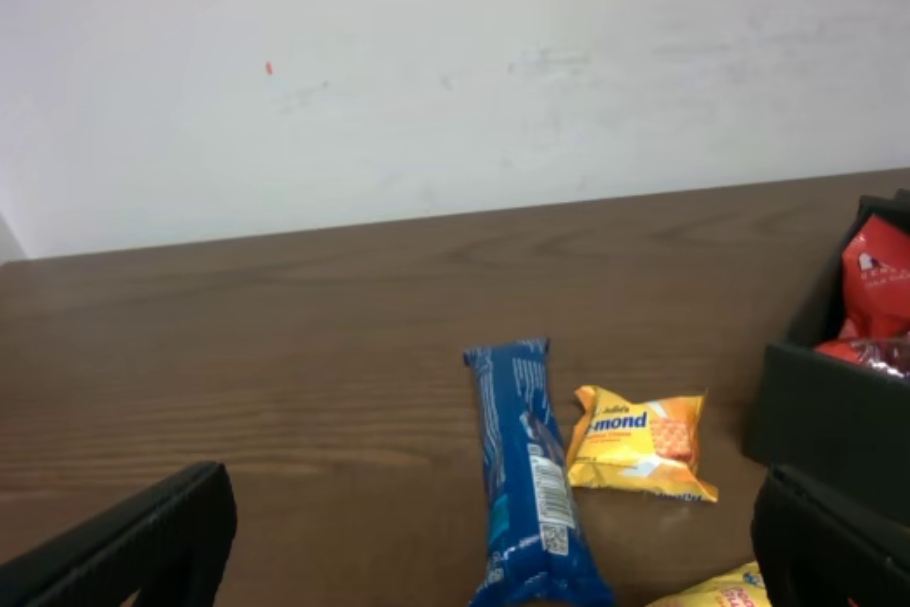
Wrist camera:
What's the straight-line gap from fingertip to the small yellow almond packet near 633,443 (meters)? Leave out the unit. 0.20
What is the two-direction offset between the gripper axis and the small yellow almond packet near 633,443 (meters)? right 0.07; down 0.12
